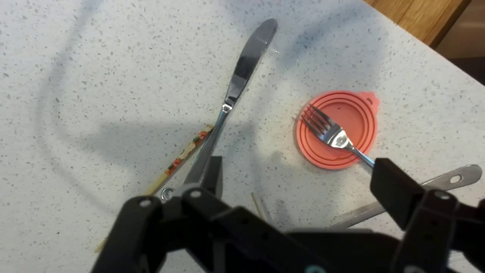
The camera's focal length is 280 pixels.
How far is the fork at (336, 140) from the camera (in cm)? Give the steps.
True size: about 2.2 cm
Edges: (332, 146), (344, 131)
Size in pixels = sqrt((344 - 332)^2 + (146 - 131)^2) = 19 px
Depth = focal length * true size / size in pixels = 280 * 2.2 / 19 = 32.4 cm
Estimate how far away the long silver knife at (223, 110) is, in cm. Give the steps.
True size: about 20.7 cm
Edges: (187, 183), (270, 18)
Size in pixels = sqrt((270 - 187)^2 + (183 - 18)^2) = 185 px
Depth = focal length * true size / size in pixels = 280 * 20.7 / 185 = 31.3 cm
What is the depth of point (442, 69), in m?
0.309
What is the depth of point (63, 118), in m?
0.315
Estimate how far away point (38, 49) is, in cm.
29.6
